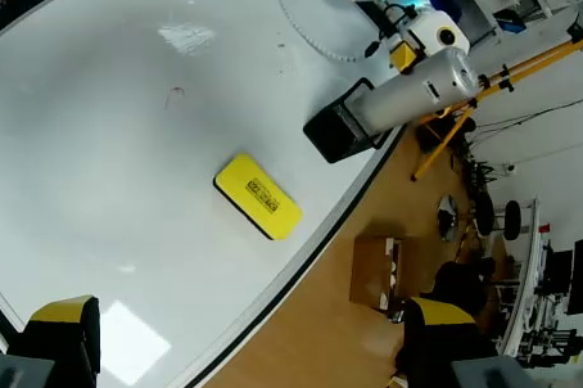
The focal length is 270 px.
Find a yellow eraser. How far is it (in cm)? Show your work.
Location: (243, 183)
Edges: (227, 166), (291, 229)
Size in the image = √((291 − 227)² + (229 − 166)²) = 90 px
Physical size ≈ 10.7 cm
Distance from the camera = focal length × physical size ÷ size in the image = 270 × 10.7 ÷ 90 = 32.1 cm
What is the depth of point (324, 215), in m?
0.38
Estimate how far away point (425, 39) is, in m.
0.26
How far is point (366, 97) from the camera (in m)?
0.29
